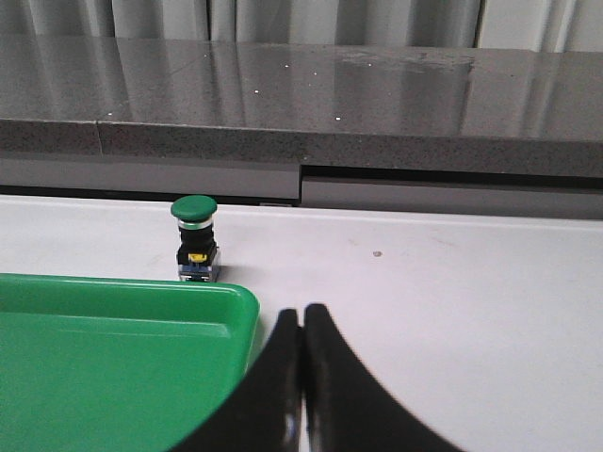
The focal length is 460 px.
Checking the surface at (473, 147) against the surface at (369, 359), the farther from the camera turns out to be the surface at (473, 147).
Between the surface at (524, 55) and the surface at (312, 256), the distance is 72.3 centimeters.
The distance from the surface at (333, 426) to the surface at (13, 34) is 121.1 centimeters.
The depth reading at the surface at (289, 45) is 96.9 centimeters.
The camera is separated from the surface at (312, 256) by 46.4 centimeters.
